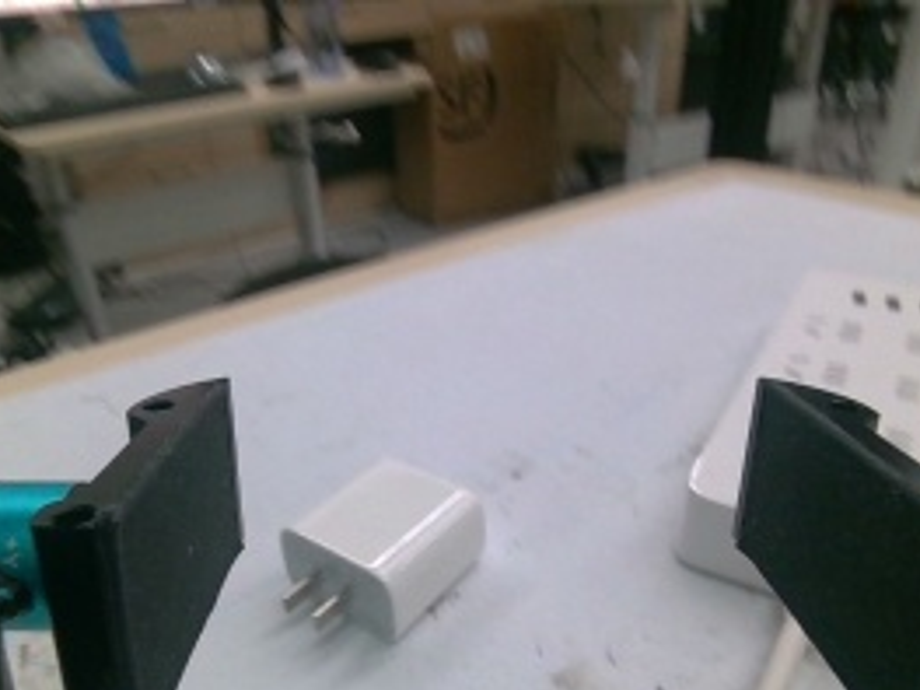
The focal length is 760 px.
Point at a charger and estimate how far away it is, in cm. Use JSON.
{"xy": [383, 548], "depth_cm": 22.8}
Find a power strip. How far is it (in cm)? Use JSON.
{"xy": [893, 345], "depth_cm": 31.4}
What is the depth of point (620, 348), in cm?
38.8
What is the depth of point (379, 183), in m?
2.766
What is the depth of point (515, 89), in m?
2.618
